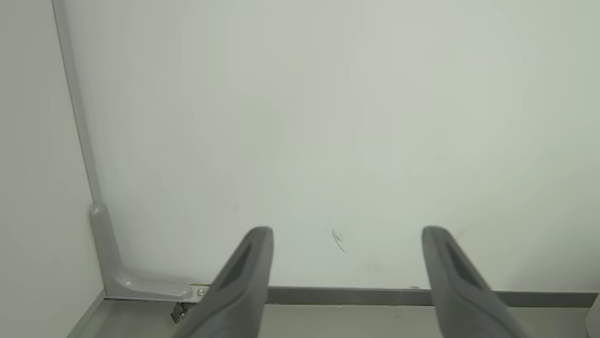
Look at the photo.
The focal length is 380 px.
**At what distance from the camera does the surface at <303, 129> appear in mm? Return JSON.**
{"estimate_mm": 685}

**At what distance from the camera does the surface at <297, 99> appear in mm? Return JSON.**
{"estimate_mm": 664}

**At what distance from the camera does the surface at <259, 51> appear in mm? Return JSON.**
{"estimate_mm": 637}

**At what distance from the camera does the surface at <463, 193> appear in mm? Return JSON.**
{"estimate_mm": 720}

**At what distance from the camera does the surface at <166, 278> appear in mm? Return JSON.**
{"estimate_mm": 833}

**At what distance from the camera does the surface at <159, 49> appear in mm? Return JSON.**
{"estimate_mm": 647}

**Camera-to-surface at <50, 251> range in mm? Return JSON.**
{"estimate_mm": 620}

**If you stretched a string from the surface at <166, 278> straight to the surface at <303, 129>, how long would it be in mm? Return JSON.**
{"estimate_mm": 441}

